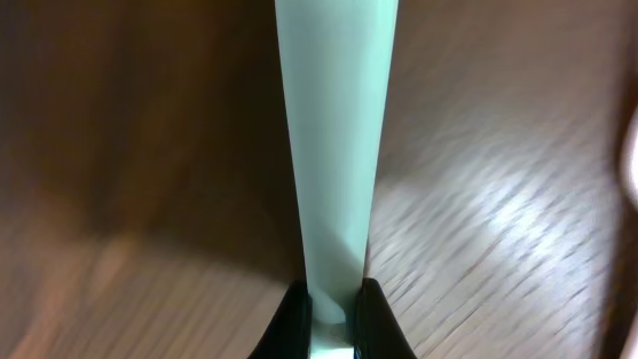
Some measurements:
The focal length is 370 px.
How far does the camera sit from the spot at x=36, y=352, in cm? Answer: approx. 11.8 centimeters
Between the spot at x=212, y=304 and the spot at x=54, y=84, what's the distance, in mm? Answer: approx. 68 millimeters
